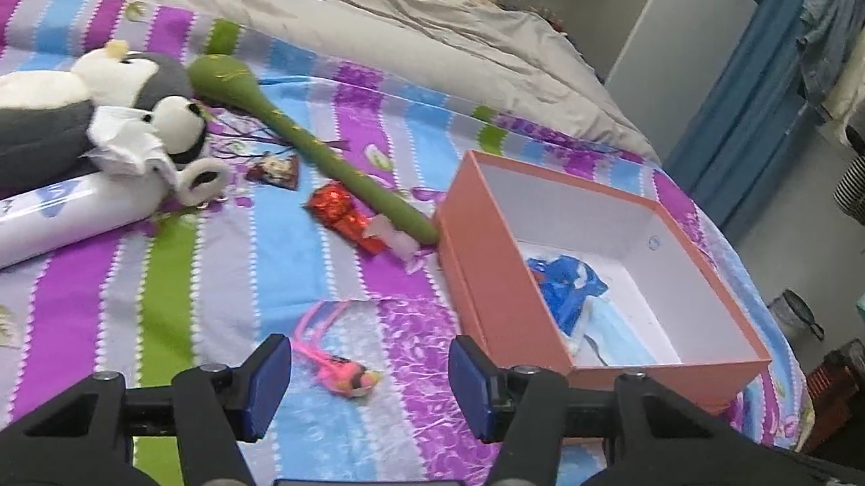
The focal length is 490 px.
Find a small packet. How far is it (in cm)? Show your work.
Location: (277, 167)
Edges: (254, 163), (299, 174)
Span in the image = sqrt((299 - 254)^2 + (174 - 163)^2) = 46 px
Physical span: about 5.6 cm
Depth = focal length * physical span / span in the image = 490 * 5.6 / 46 = 59.7 cm
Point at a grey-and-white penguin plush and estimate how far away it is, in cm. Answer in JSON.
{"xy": [37, 115], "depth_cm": 39.0}
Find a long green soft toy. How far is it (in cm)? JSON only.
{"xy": [305, 134], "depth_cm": 63.8}
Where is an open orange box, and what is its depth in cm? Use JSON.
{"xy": [503, 252], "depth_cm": 44.2}
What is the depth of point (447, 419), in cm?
39.8
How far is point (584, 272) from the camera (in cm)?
52.6
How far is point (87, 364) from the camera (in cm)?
32.7
